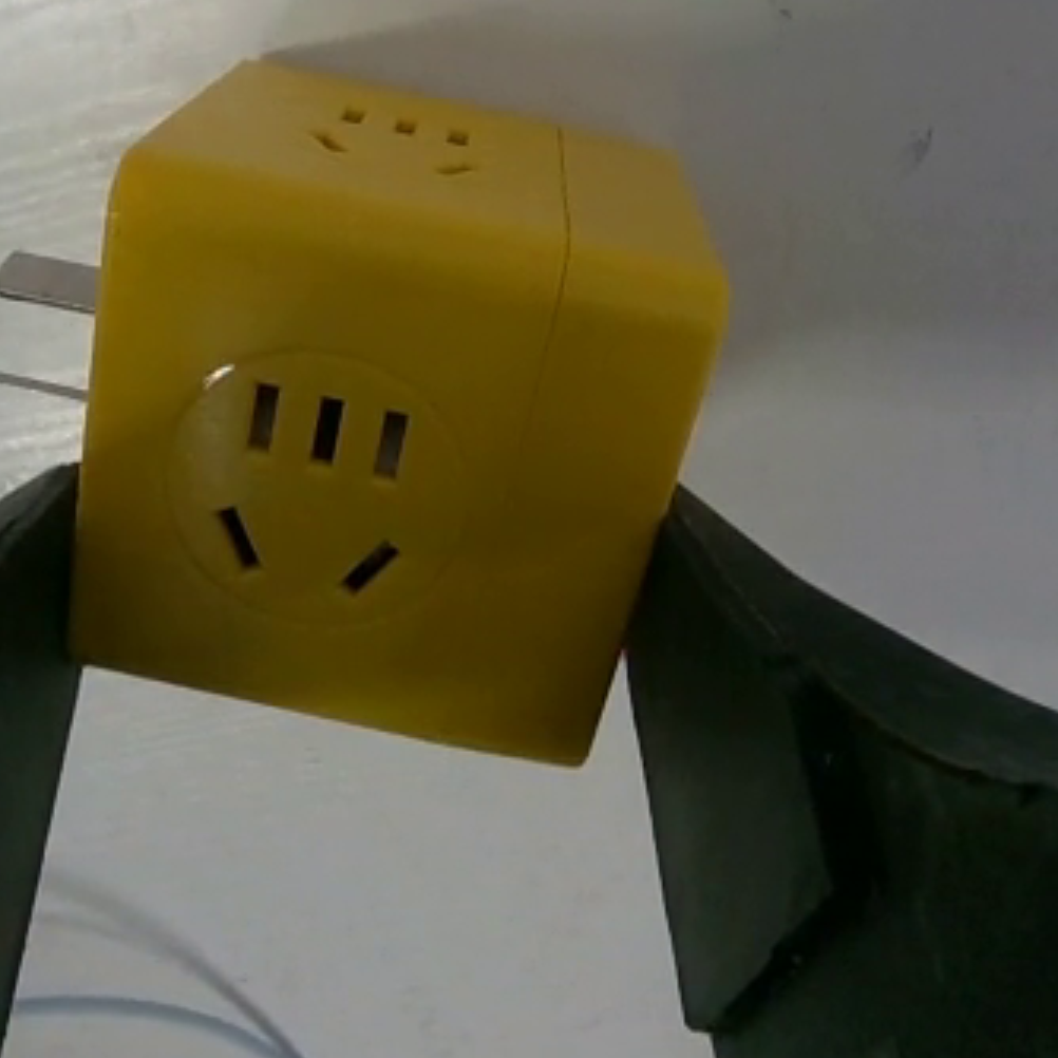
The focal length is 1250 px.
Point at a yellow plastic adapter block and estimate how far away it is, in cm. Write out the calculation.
Pixel: (407, 334)
Edges: (97, 346), (676, 471)
Size in pixels = sqrt((676 - 97)^2 + (471 - 346)^2) = 592 px
Actual size ≈ 5.8 cm
Distance from the camera = focal length * actual size / size in pixels = 1250 * 5.8 / 592 = 12.2 cm
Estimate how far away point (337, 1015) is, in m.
0.232
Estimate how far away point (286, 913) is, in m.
0.224
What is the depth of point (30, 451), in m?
0.193
